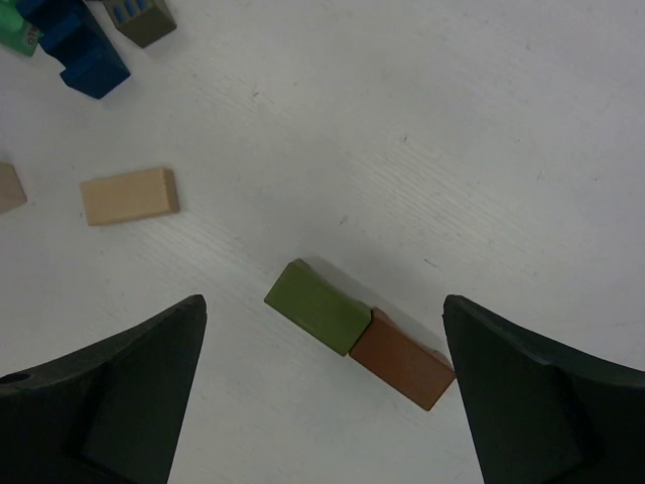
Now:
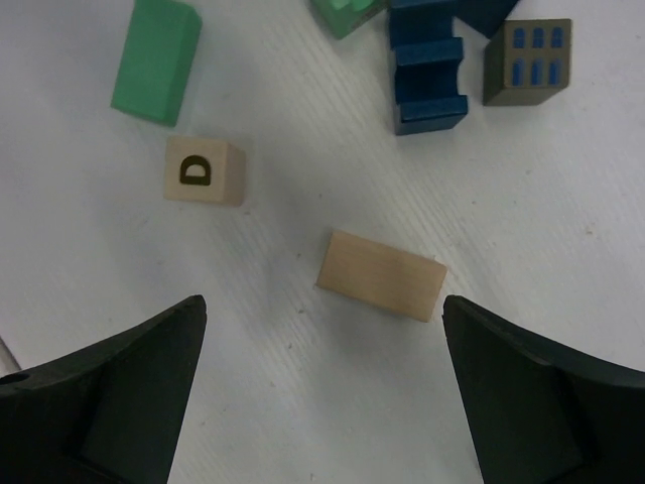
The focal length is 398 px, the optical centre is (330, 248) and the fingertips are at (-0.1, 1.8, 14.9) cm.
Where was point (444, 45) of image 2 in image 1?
[69, 20]
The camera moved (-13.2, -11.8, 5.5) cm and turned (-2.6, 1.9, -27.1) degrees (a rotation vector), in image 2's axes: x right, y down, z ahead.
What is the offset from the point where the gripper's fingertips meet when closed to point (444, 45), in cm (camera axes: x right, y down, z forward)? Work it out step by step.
In image 1: (69, 20)
Lens distortion: small
With the camera's turn undone = (69, 20) rotated by (2.6, -1.9, 27.1) degrees = (186, -112)
Parallax in x = 186 - 444 = -258 px
Pixels from centre = 186 - 330 = -144 px
Depth = (focal length × move right - pixels from centre × move ahead) / parallax = (398 × (-13.2) - (-144) × 5.5) / (-258) = (-5253.6 - (-792)) / (-258) = -4461.6 / (-258) = 17.3 cm
Right of the camera = (x - centre x) × depth / focal length = (444 - 330) × 17.3 / 398 = 5.0 cm
Down from the camera = (y - centre y) × depth / focal length = (45 - 248) × 17.3 / 398 = -8.8 cm
Offset = (right, down, depth) - fingertips = (5.0, -8.8, 17.3) - (-0.1, 1.8, 14.9) = (5.1, -10.6, 2.4) cm
Between the fingers? no
